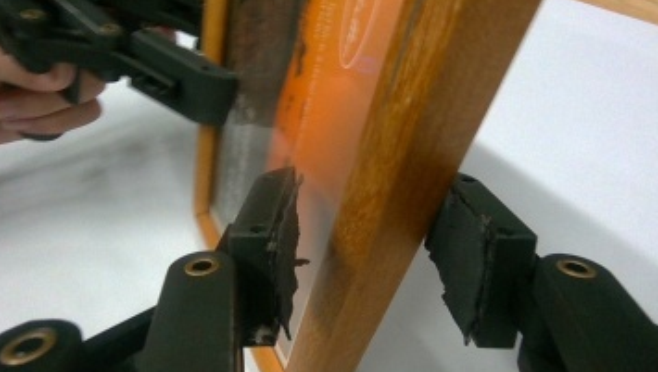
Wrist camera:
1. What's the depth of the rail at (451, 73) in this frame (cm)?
6.5 centimeters
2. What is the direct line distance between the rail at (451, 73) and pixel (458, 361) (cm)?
13.0 centimeters
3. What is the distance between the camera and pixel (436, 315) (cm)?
17.0 centimeters
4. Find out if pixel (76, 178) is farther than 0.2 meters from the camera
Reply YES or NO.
YES
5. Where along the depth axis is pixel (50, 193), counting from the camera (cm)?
26.7 centimeters
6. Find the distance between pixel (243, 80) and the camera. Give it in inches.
6.4 inches
